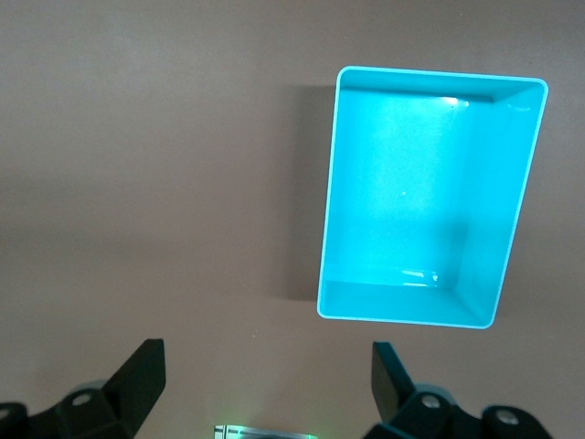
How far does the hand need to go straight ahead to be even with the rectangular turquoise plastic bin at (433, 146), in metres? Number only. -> 0.365
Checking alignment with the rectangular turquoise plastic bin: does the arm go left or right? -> right
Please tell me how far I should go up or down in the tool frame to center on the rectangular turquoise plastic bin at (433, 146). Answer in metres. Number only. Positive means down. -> -0.126
